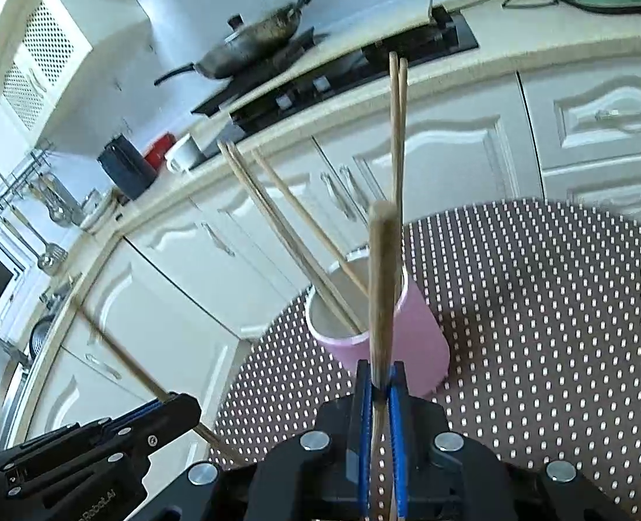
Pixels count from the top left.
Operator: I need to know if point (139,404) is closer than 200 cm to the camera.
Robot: yep
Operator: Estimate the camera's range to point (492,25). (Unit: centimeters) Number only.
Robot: 57.9
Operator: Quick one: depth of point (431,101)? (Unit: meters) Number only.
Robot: 0.558
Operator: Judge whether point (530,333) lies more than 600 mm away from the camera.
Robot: nope
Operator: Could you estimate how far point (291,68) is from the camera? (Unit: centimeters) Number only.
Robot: 73.5
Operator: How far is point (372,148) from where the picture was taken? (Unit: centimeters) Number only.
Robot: 66.5
